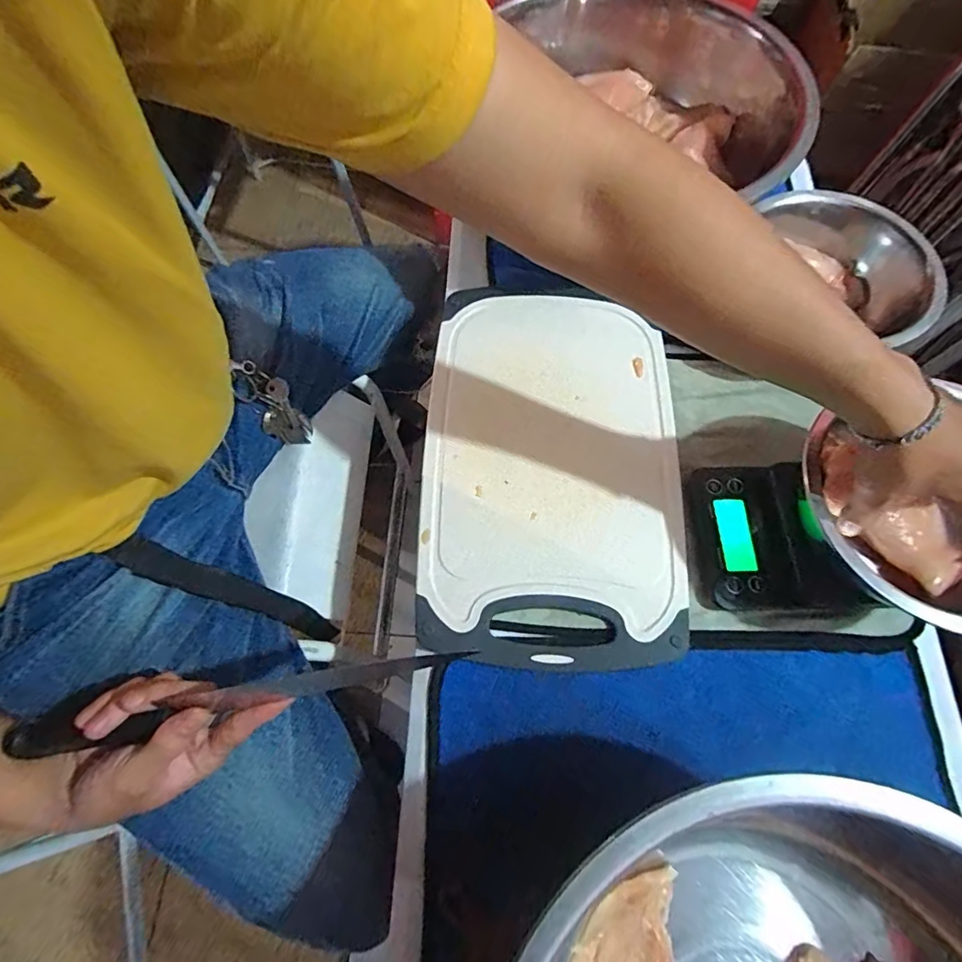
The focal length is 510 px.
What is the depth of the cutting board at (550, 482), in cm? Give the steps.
Endpoints: (555, 296), (558, 670)
True size: about 35.2 cm
Apparent size = sqrt((558 - 555)^2 + (670 - 296)^2) = 374 px
Distance = focal length * true size / apparent size = 510 * 35.2 / 374 = 48.0 cm
